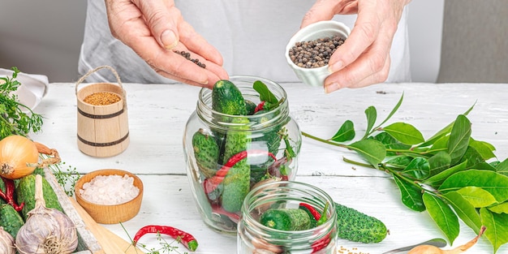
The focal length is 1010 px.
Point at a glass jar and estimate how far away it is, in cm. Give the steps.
Location: (247, 161)
Edges: (201, 217), (276, 83)
Apparent size = √((276 − 201)² + (217 − 83)²) = 154 px
Actual size ≈ 17.1 cm
Distance from the camera = focal length × actual size / apparent size = 1010 × 17.1 / 154 = 112.1 cm
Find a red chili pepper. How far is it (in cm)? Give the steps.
Location: (226, 168)
Edges: (203, 187), (264, 150)
Apparent size = √((264 − 203)² + (187 − 150)²) = 71 px
Actual size ≈ 7.9 cm
Distance from the camera = focal length × actual size / apparent size = 1010 × 7.9 / 71 = 112.4 cm
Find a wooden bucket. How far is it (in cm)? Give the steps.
Location: (102, 119)
Edges: (99, 66), (104, 157)
Apparent size = √((104 − 99)² + (157 − 66)²) = 91 px
Actual size ≈ 11.7 cm
Distance from the camera = focal length × actual size / apparent size = 1010 × 11.7 / 91 = 129.9 cm
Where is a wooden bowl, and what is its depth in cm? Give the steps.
Location: (112, 208)
Edges: (74, 189), (139, 208)
Apparent size = √((139 − 74)² + (208 − 189)²) = 68 px
Actual size ≈ 8.0 cm
Distance from the camera = focal length × actual size / apparent size = 1010 × 8.0 / 68 = 118.8 cm
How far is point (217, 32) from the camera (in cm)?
158.3
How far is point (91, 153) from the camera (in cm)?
132.5
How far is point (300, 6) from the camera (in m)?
1.555
